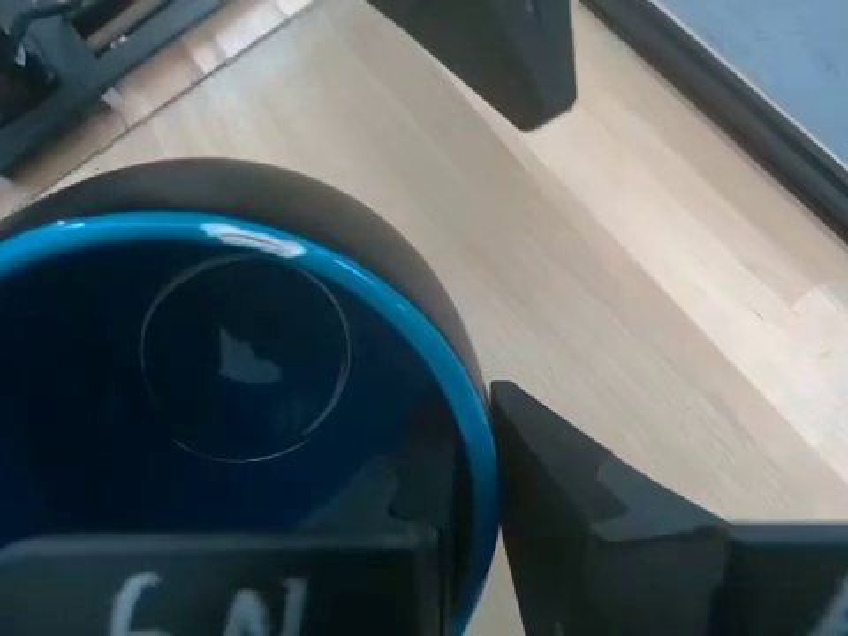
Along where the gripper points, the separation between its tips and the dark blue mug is 4 cm.
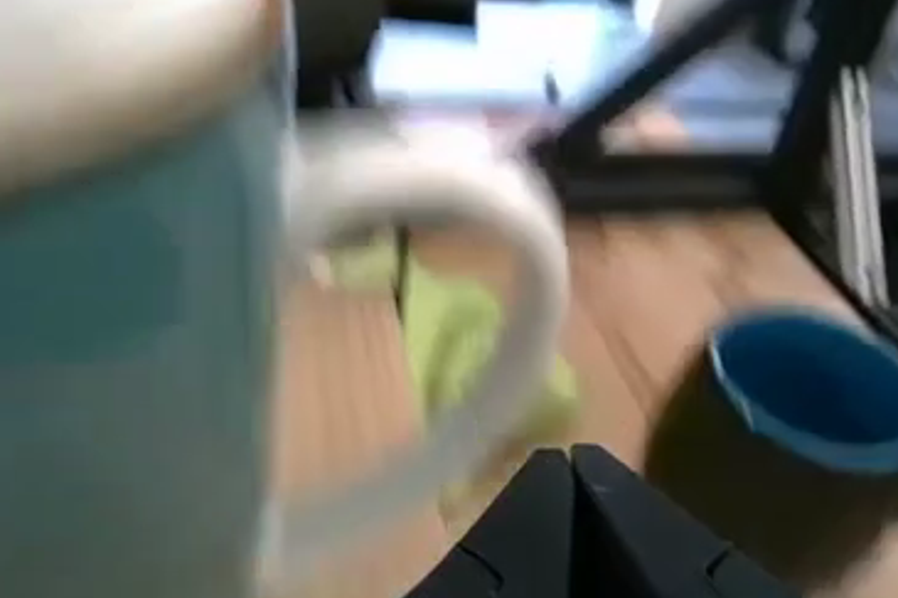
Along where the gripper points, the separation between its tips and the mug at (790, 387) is 21 cm.
